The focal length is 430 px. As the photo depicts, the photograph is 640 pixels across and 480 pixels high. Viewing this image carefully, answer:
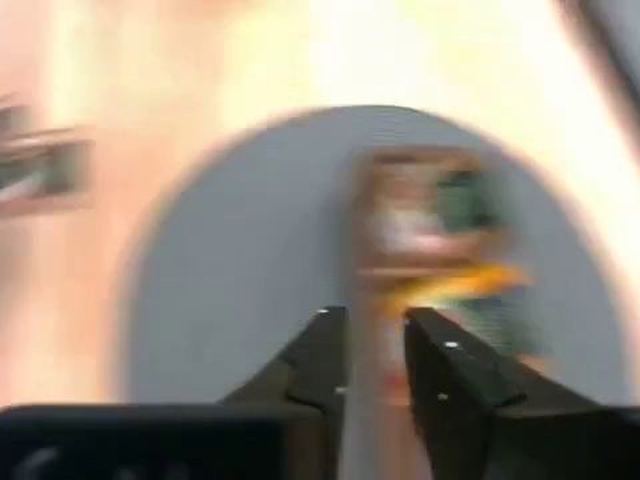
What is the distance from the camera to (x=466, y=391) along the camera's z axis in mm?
67

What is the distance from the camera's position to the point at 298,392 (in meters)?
0.062

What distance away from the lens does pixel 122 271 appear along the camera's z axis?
298 mm

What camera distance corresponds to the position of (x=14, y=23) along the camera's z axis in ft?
1.218

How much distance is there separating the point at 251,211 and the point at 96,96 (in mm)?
162

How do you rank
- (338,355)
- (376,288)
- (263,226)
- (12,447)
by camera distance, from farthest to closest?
(263,226) → (376,288) → (338,355) → (12,447)

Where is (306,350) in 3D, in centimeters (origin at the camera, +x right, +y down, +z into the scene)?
(-0.2, 2.0, 7.7)

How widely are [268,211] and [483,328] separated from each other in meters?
0.172

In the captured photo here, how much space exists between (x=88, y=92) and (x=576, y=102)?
1.448 feet

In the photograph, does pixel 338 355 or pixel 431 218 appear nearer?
pixel 338 355

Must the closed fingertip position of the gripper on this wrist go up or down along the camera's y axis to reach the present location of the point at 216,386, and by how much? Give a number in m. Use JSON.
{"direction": "down", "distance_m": 0.074}

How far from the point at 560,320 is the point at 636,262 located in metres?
0.096

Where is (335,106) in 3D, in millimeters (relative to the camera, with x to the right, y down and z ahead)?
(13, -116, 376)

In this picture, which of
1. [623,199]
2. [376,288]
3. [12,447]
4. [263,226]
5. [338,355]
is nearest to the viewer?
[12,447]

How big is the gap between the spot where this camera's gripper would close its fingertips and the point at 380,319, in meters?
0.174

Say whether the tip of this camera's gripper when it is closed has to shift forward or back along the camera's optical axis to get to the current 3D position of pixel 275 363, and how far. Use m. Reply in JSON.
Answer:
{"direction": "back", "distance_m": 0.036}

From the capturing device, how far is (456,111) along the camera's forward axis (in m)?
0.390

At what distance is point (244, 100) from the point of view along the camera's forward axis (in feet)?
1.206

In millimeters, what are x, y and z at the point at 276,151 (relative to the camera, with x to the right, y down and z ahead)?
(-35, -71, 350)

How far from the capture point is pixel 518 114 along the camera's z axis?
1.304 ft

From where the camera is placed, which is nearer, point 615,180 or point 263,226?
point 263,226

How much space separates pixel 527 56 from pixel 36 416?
50.0 cm

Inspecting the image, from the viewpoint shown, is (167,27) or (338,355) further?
(167,27)

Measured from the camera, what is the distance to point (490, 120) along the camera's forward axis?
391 mm

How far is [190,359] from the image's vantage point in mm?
280

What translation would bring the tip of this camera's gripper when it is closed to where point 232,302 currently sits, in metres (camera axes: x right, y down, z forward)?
(-0.073, 0.023, 0.190)

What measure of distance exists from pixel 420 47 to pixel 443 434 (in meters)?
0.413
